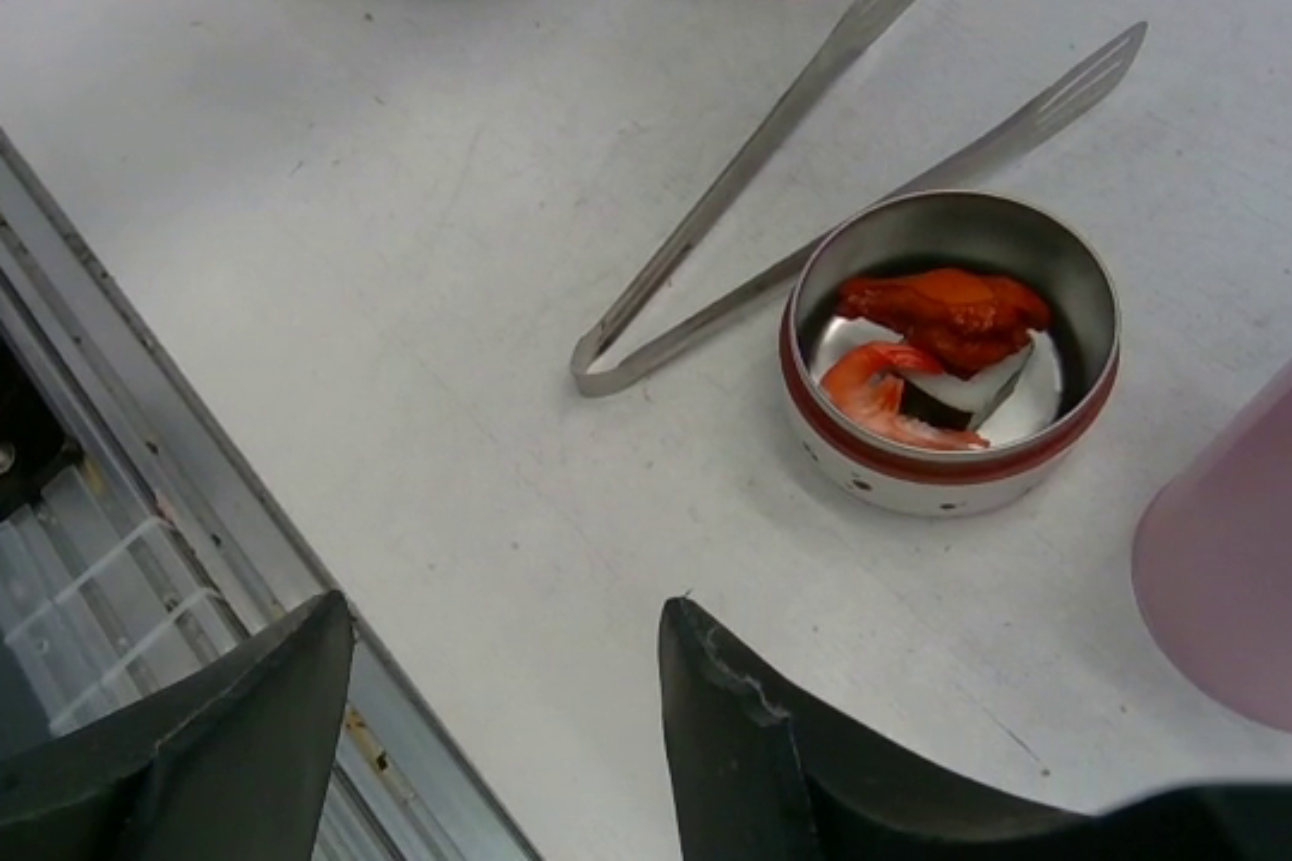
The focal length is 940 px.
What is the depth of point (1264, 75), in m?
0.393
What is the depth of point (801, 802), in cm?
7.4
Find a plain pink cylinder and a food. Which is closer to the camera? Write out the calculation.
Plain pink cylinder: at (1221, 548), depth ~ 27.1 cm
Food: at (969, 320), depth ~ 32.1 cm
Compare the depths: 27.1 < 32.1
Closer to the camera: plain pink cylinder
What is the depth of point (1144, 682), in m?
0.323
